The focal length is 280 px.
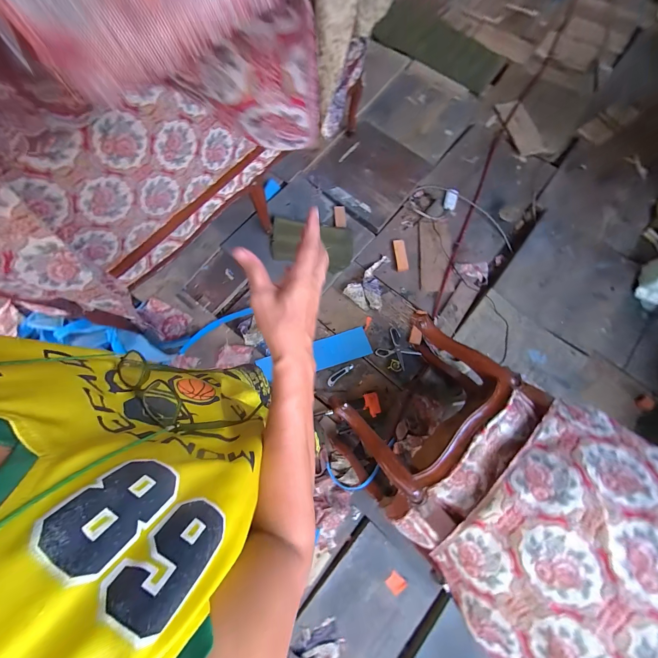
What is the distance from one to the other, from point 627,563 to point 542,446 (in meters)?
0.216

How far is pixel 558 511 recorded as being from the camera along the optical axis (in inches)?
22.70

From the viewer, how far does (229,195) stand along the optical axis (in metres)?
1.136

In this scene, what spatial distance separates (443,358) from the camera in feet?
4.395

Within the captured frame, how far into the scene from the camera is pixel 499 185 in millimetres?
1683

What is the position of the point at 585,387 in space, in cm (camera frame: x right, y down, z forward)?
(123.7, 28.2, 136.6)

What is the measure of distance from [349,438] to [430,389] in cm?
44.9

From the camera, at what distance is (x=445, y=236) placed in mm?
1542

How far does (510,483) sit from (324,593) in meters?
0.995

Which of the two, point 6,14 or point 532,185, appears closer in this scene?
point 6,14

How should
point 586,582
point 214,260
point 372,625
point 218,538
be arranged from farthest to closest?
point 214,260 → point 372,625 → point 586,582 → point 218,538

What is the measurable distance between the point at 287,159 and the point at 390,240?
0.717 m

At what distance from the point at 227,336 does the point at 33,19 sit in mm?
1257

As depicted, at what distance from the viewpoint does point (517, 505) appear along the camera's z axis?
59.7 cm

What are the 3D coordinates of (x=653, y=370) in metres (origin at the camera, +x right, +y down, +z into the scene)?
(1.615, 0.208, 1.408)

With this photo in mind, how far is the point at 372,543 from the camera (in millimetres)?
1180

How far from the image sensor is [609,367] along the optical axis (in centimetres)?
140.3

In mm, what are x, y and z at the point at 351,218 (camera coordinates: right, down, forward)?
(124, -611, 1570)

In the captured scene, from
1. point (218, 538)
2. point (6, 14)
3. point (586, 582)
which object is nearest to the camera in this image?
point (6, 14)

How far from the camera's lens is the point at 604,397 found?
4.432 feet

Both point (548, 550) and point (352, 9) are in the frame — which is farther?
point (352, 9)

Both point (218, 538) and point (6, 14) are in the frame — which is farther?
point (218, 538)

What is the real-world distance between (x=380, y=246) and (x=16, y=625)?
5.245 ft
